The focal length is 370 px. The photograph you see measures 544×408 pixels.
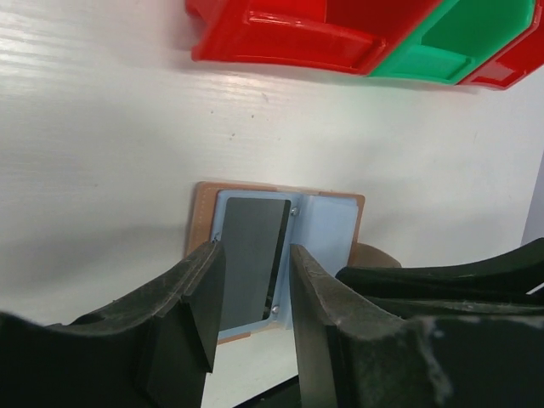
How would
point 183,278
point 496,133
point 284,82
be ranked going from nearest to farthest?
1. point 183,278
2. point 284,82
3. point 496,133

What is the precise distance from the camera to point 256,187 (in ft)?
0.77

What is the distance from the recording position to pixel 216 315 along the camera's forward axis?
12.9 cm

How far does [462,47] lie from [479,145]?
7.81 inches

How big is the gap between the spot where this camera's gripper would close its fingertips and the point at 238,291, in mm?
97

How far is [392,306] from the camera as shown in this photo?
17.9cm

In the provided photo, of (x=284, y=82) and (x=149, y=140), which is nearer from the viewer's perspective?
(x=149, y=140)

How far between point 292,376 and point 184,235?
0.17m

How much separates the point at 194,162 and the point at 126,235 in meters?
0.05

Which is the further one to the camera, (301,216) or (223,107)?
(301,216)

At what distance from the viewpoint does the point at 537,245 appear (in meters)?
0.20

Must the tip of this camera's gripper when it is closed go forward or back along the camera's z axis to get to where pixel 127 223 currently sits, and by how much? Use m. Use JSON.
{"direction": "forward", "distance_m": 0.034}

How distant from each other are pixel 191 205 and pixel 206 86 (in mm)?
65

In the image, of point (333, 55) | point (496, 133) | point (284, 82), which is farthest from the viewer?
point (496, 133)

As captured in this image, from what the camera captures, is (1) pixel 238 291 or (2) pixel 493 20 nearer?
(1) pixel 238 291

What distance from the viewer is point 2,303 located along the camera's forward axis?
0.15 metres

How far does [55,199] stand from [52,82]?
4.9cm

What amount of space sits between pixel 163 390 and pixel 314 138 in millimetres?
213

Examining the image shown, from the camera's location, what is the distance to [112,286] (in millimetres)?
185

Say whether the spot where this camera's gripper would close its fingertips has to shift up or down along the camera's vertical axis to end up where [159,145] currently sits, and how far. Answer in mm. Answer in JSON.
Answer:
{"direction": "up", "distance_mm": 48}

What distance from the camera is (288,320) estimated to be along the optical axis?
0.902 ft

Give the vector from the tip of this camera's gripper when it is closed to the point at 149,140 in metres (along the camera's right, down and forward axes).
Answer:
(-0.054, -0.050, 0.033)

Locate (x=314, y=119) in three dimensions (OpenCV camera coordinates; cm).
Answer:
(2.9, -5.8, 25.5)

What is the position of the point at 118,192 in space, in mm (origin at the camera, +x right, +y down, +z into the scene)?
(-75, -6, 177)

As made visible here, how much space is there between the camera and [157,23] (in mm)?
172

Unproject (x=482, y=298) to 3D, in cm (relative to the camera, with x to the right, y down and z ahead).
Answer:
(11.4, 5.2, 20.0)

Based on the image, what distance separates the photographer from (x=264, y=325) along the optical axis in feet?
0.86
